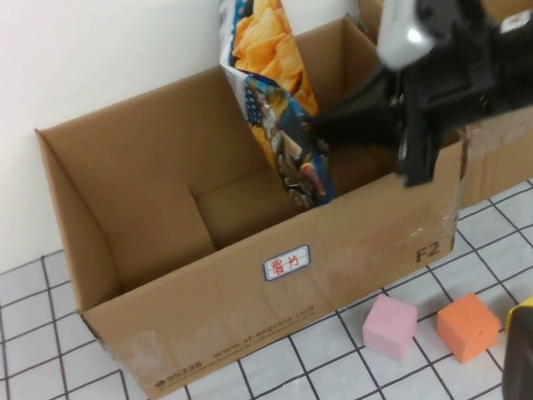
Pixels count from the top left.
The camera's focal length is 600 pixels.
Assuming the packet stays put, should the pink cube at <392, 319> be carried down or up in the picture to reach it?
Up
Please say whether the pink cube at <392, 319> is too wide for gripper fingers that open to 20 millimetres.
Yes
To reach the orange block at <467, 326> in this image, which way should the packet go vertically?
Down
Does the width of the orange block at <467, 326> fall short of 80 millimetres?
Yes
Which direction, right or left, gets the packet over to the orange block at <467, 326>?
Right
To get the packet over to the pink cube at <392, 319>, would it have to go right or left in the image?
Right
